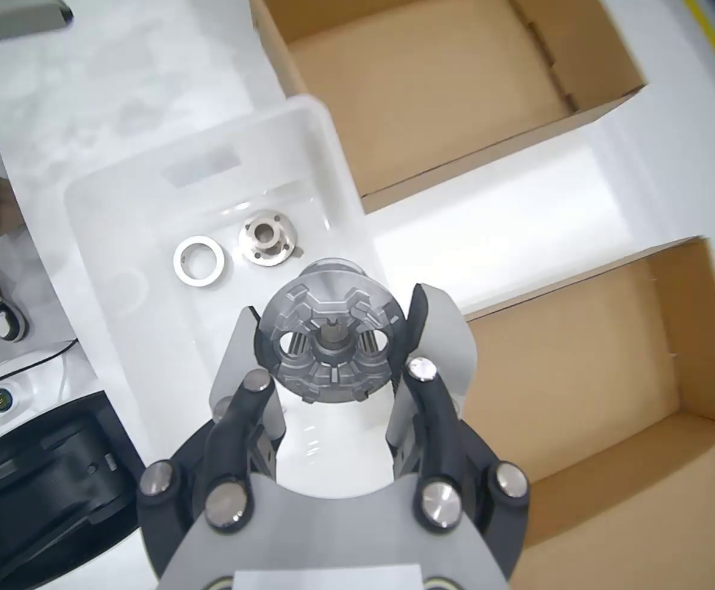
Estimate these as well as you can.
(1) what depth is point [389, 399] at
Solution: about 307 mm
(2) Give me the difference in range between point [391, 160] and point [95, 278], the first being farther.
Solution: about 92 mm
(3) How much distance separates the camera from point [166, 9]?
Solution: about 277 mm
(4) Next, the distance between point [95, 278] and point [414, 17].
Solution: about 398 mm
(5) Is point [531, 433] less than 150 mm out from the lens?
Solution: no
